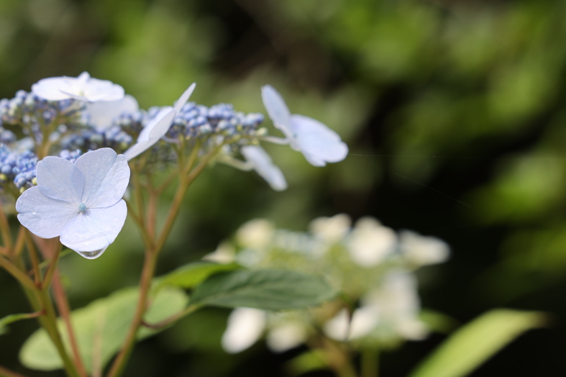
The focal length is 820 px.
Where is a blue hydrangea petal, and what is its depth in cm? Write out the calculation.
Position in the image: (95, 230)
Edges: (66, 246), (126, 209)
Size in the image = √((126 − 66)² + (246 − 209)²) = 70 px
Actual size ≈ 1.7 cm
Distance = focal length × actual size / size in the image = 820 × 1.7 / 70 = 19.9 cm
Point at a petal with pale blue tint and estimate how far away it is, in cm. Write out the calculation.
Position in the image: (158, 125)
Edges: (127, 159), (195, 83)
Size in the image = √((195 − 127)² + (159 − 83)²) = 102 px
Actual size ≈ 2.7 cm
Distance = focal length × actual size / size in the image = 820 × 2.7 / 102 = 21.7 cm
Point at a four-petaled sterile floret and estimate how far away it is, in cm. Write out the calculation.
Position in the image: (78, 201)
Edges: (26, 226), (129, 175)
Size in the image = √((129 − 26)² + (226 − 175)²) = 115 px
Actual size ≈ 2.9 cm
Distance = focal length × actual size / size in the image = 820 × 2.9 / 115 = 20.7 cm
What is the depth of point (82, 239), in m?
0.199
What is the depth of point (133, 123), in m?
0.245
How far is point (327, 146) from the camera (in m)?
0.258
